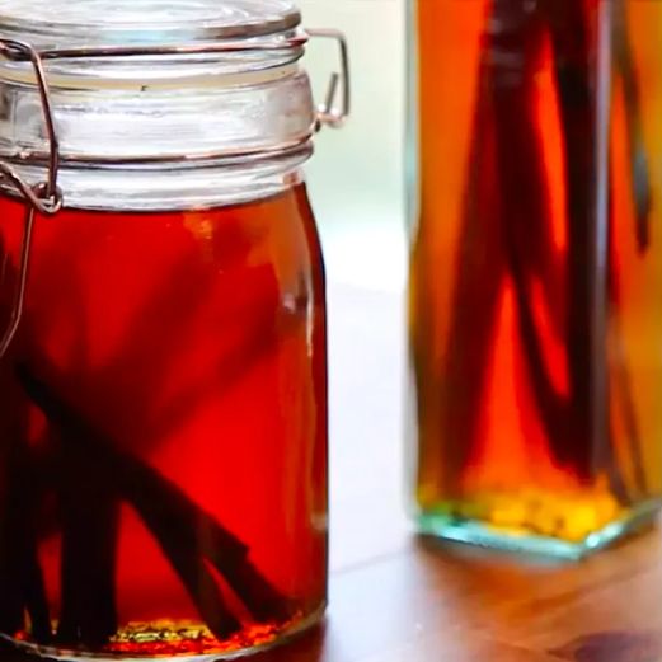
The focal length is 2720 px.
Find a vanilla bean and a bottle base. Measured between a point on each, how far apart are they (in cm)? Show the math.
Vanilla bean: at (169, 520), depth ≈ 66.1 cm
Bottle base: at (534, 539), depth ≈ 75.3 cm
Difference in the image plane ≈ 9.2 cm
Depth difference = 75.3 − 66.1 = 9.2 cm
Total distance = √(difference in the image plane² + depth difference²) = √(9.2² + 9.2²) = 13.0 cm
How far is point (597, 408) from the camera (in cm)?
74.6
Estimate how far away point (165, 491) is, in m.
0.660
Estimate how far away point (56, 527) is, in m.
0.664
